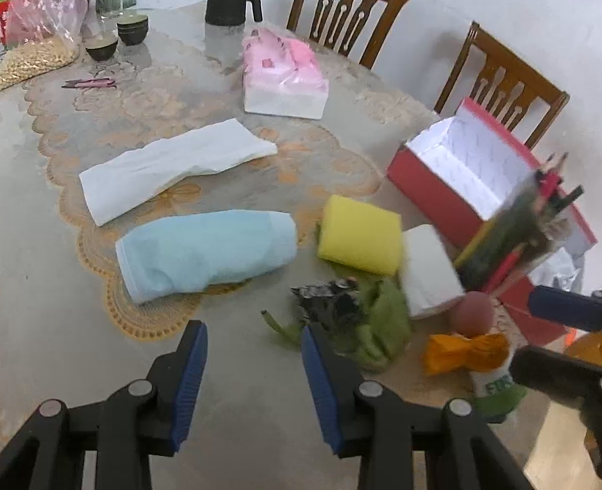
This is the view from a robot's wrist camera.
**Question:** does the camera sit more than 16 cm from the spot at pixel [241, 76]
Reply YES or NO.
**Answer:** YES

**Question:** How far is the white tissue roll at [430, 275] from me, looking through this camera in cm? Just the number.
**Answer:** 23.9

**Question:** Give me the depth of the spot at pixel [341, 371]. Report lengths in cm. Just the number.
**Answer:** 9.0

**Question:** How much farther away does the spot at pixel [405, 61] sit than the spot at pixel [319, 385] in cm? Just the number.
**Answer:** 95.3

**Question:** Is it the spot at pixel [59, 225] or the spot at pixel [469, 217] that's farther from the camera?
**Answer:** spot at pixel [469, 217]

